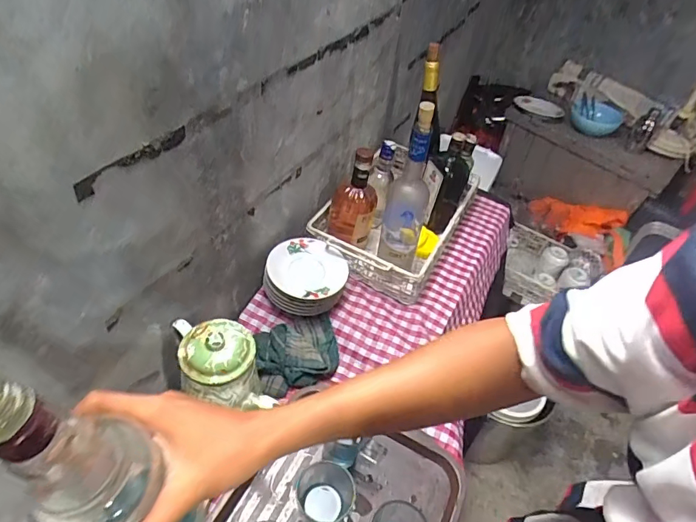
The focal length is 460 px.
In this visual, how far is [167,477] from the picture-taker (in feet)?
1.010

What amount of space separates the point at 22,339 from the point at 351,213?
2.052ft

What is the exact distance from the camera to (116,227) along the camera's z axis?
490mm

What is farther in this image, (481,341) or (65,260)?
(65,260)

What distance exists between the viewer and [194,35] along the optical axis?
470mm

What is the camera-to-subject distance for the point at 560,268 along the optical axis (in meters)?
1.471

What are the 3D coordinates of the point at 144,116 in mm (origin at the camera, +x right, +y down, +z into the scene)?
(-206, -147, 463)

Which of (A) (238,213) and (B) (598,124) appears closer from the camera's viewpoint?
(A) (238,213)

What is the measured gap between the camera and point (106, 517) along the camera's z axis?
28.1cm

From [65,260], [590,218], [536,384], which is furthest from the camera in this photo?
[590,218]

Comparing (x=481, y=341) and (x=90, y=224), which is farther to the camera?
(x=90, y=224)

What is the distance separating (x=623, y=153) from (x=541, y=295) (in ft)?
2.226

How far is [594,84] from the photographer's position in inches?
74.15

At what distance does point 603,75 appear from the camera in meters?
1.966

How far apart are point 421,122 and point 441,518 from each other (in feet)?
1.924

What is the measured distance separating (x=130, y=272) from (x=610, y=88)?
6.929ft

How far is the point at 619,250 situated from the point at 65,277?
1729mm

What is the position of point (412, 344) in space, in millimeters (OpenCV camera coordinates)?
(120, 154, 843)

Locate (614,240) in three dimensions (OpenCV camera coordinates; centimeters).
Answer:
(97.3, -7.4, 166.2)

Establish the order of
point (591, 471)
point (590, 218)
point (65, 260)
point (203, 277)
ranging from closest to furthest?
point (65, 260) < point (203, 277) < point (591, 471) < point (590, 218)

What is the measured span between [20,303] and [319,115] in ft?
1.739

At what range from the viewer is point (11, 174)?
37.0 cm

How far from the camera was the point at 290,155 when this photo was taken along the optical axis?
78.5cm
